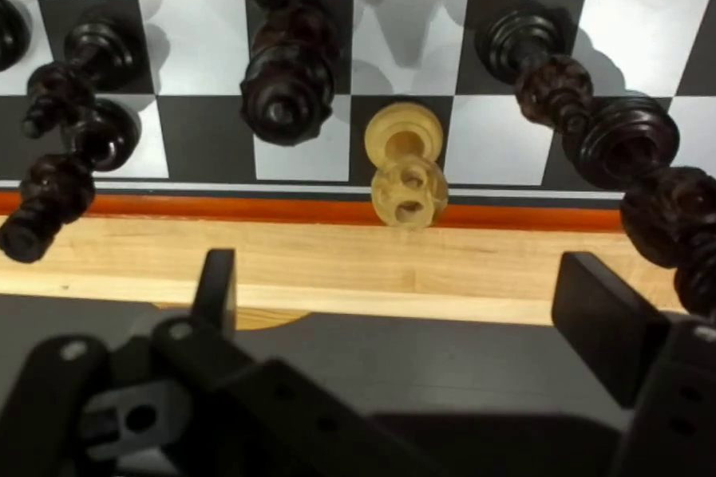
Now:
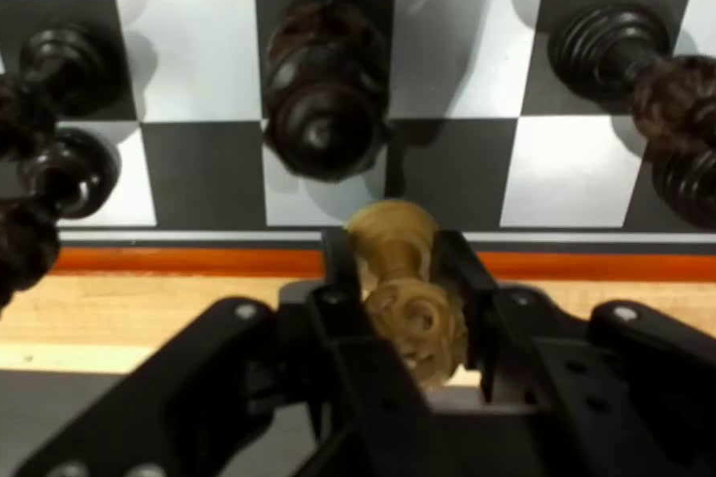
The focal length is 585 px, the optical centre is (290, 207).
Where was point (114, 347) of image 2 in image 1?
[135, 278]
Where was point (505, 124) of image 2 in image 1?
[443, 101]
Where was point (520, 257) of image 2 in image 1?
[458, 208]
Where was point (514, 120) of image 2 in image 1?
[450, 98]
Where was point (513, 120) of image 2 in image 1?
[449, 97]
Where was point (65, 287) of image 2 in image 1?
[95, 228]
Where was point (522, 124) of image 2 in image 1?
[456, 101]
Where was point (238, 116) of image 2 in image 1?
[232, 92]
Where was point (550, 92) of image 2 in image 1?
[479, 76]
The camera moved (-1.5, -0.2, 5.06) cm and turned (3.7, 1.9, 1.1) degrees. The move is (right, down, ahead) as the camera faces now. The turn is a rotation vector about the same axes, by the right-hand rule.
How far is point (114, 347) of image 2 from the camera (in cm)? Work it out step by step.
In image 1: (135, 278)
Lens distortion: small
Without the rotation = (135, 278) rotated by (-3.7, -1.9, -1.1) degrees = (114, 321)
Shift in y = 321 - 347 = -26 px
Pixels from centre = 321 - 207 = 114 px
Depth = (focal length * move down - pixels from centre * move ahead) / shift = (585 * (-0.2) - 114 * 5.06) / (-26) = (-117 - 576.84) / (-26) = -693.84 / (-26) = 26.7 cm
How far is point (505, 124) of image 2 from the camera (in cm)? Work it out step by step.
In image 1: (443, 101)
Lens distortion: small
Without the rotation = (443, 101) rotated by (-3.7, -1.9, -1.1) degrees = (419, 138)
Shift in x = 419 - 505 = -86 px
Pixels from centre = 419 - 290 = 129 px
Depth = (focal length * move right - pixels from centre * move ahead) / shift = (585 * (-1.5) - 129 * 5.06) / (-86) = (-877.5 - 652.74) / (-86) = -1530.24 / (-86) = 17.8 cm
